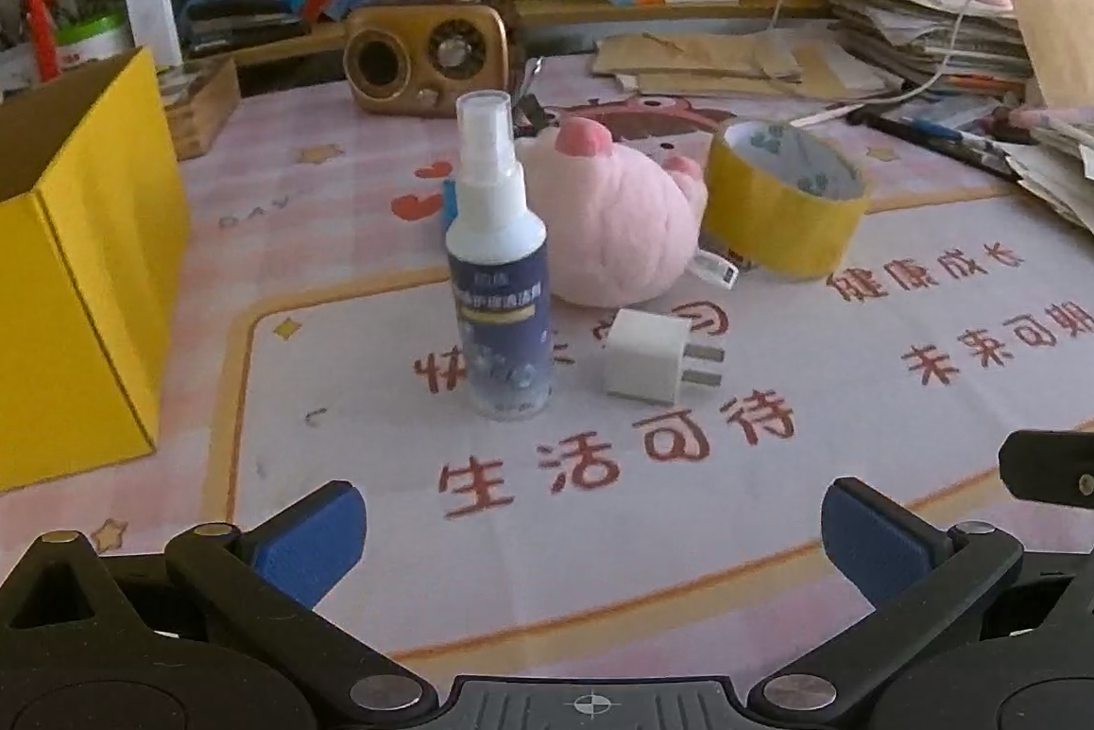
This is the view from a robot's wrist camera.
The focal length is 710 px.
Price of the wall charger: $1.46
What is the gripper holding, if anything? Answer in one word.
Nothing

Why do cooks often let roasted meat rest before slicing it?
Resting helps the meat keep more of its juices when it is cut.

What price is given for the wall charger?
$1.46

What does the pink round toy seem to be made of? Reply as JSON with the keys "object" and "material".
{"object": "pink round toy", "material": "soft plush fabric"}

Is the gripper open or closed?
The gripper is open.

